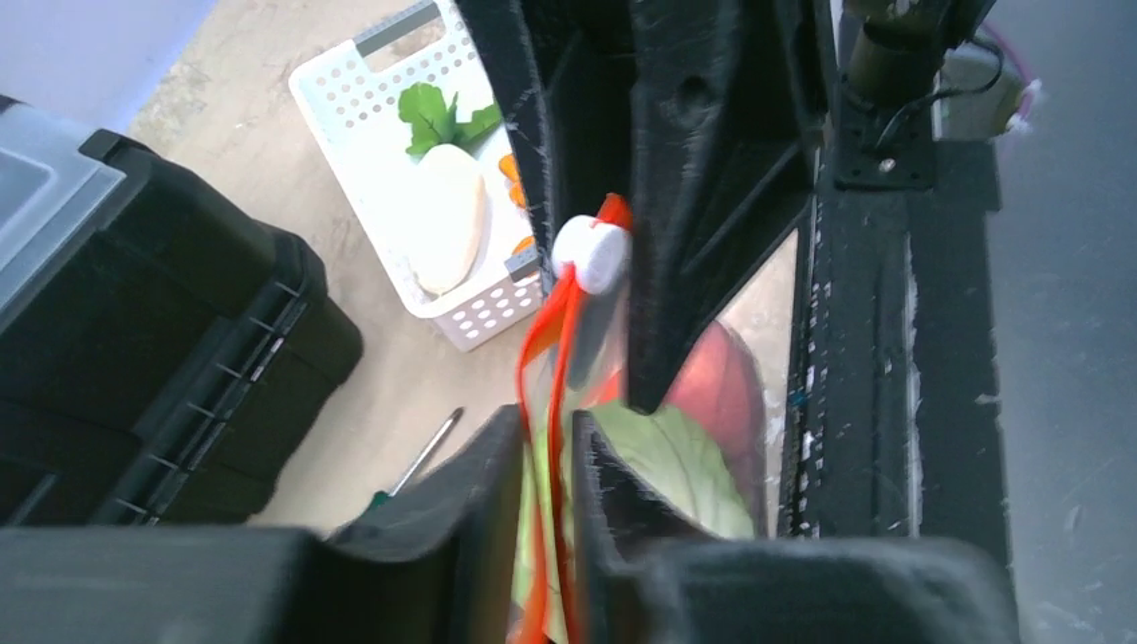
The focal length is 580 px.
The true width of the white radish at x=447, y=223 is 54 millimetres.
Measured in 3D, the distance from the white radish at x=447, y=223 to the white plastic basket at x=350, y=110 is 191 millimetres.
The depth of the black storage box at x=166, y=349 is 298 millimetres.
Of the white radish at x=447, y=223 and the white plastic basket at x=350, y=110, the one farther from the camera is the white plastic basket.
